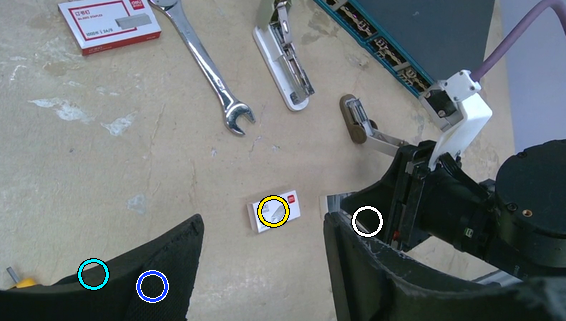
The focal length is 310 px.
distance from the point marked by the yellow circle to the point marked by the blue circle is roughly 0.236 meters
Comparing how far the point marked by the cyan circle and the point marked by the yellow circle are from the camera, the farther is the point marked by the yellow circle.
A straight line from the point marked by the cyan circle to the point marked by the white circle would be 0.288 meters long.
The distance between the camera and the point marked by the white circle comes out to 0.327 meters.
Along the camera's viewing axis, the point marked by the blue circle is 0.087 meters out.
